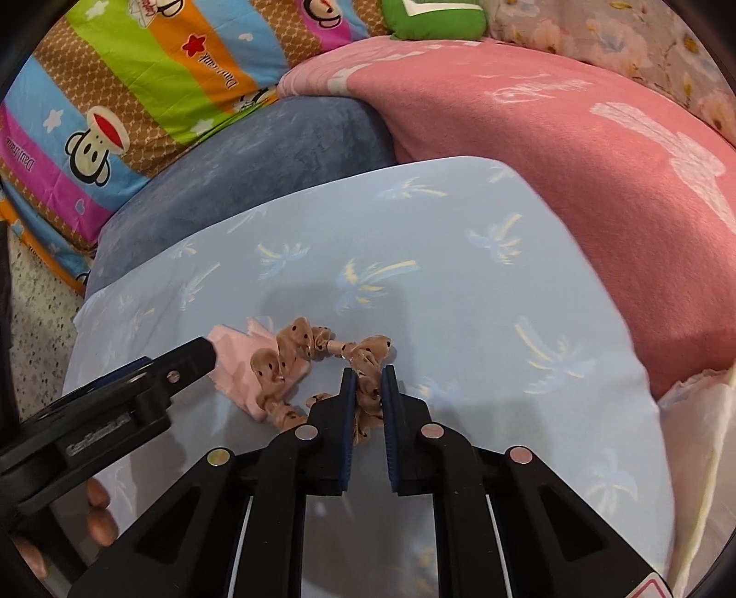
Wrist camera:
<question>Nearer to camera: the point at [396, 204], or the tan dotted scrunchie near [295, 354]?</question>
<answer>The tan dotted scrunchie near [295, 354] is closer.</answer>
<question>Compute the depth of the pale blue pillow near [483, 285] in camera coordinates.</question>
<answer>Looks like 160 mm.</answer>
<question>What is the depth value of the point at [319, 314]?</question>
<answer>Close to 175 mm.</answer>
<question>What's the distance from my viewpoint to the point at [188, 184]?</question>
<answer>425 mm or so.</answer>
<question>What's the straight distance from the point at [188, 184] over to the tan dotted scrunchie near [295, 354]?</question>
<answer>~486 mm</answer>
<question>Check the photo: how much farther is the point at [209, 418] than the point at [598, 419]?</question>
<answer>Looks like 50 mm.</answer>
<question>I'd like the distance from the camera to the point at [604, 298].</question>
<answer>It's 136 mm away.</answer>
